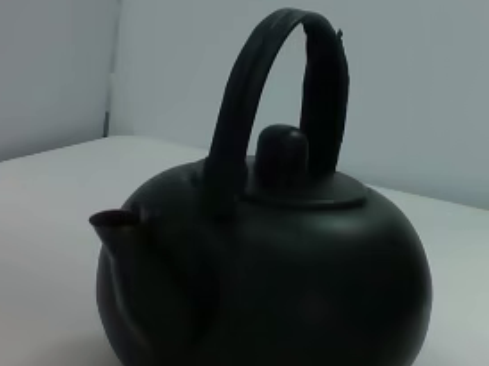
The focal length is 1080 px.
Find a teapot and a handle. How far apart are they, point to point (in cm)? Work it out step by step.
Teapot: pixel (266, 282), depth ≈ 38.0 cm
Handle: pixel (325, 72), depth ≈ 44.4 cm
Gap across the image ≈ 8.1 cm
Depth gap = 44.4 − 38.0 = 6.4 cm
Total distance = √(gap across the image² + depth gap²) = √(8.1² + 6.4²) = 10.3 cm
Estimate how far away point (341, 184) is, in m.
0.427
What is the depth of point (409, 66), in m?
0.830
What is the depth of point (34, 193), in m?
0.707
